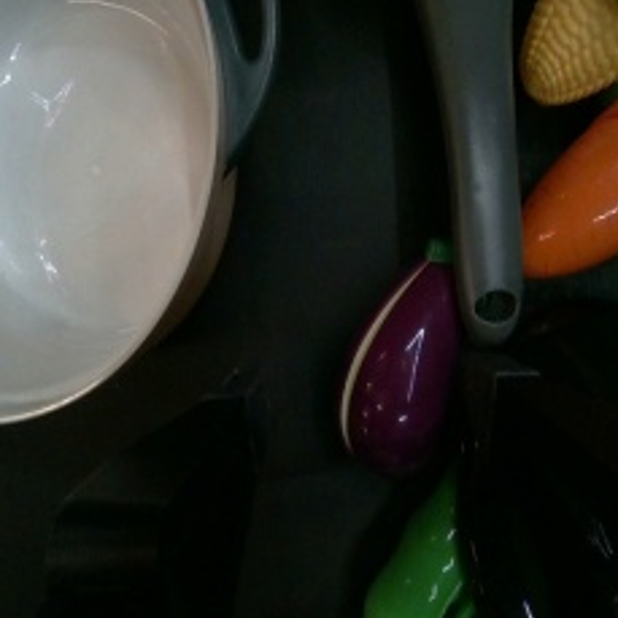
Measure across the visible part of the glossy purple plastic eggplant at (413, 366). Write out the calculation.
Real size ≈ 3.3 cm
Opposite edges: (357, 352), (451, 376)
Size in the image = √((451 − 357)² + (376 − 352)²) = 97 px
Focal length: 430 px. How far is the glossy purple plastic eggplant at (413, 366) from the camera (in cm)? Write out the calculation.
Depth = focal length × real size ÷ size in the image = 430 × 3.3 ÷ 97 = 14.6 cm
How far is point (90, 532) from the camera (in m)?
0.070
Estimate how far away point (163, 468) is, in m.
0.082
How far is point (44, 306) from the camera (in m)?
0.153
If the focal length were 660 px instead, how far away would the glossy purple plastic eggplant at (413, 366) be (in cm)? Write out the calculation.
Depth = focal length × real size ÷ size in the image = 660 × 3.3 ÷ 97 = 22.5 cm
